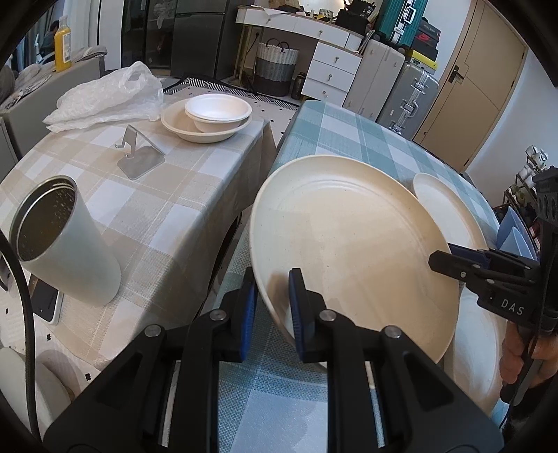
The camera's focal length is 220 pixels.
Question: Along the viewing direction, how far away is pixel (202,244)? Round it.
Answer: Depth: 36 cm.

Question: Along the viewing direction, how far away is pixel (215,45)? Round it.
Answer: Depth: 146 cm.

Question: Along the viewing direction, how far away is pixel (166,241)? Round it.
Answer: Depth: 28 cm.

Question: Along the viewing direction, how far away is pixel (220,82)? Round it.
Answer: Depth: 175 cm.

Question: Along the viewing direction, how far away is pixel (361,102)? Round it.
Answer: Depth: 167 cm.

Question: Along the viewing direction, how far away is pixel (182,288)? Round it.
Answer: Depth: 31 cm.

